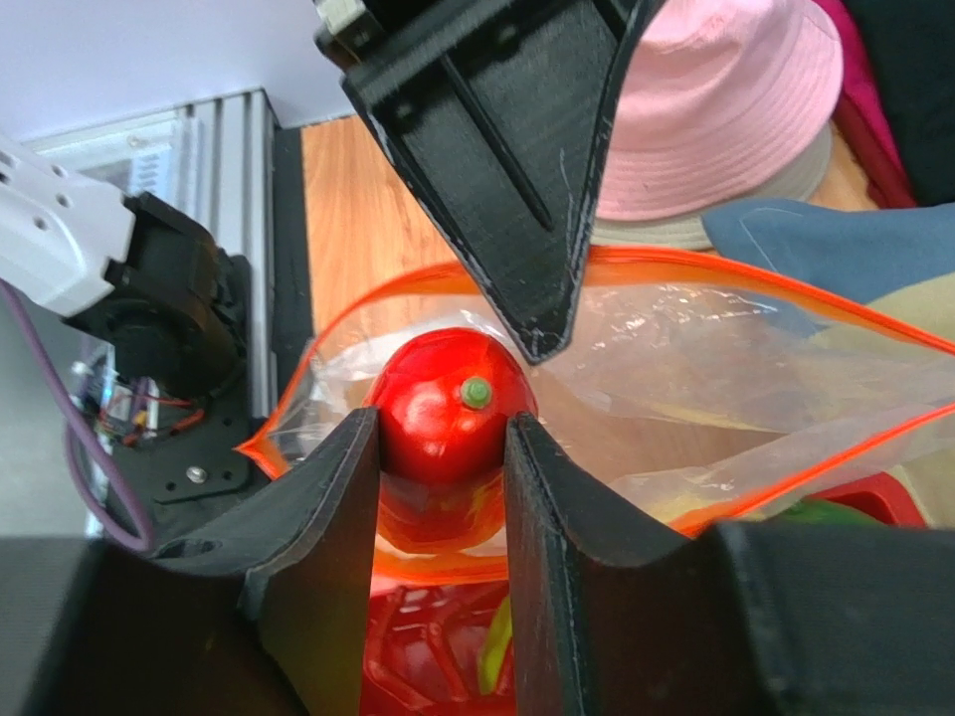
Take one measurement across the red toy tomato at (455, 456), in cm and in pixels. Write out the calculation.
Real size ≈ 5.3 cm
Edge pixels: (440, 330), (467, 547)
Apparent size = √((467 − 440)² + (547 − 330)²) = 219 px
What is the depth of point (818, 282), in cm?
34.9
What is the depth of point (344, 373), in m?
0.202
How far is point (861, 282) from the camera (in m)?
0.333
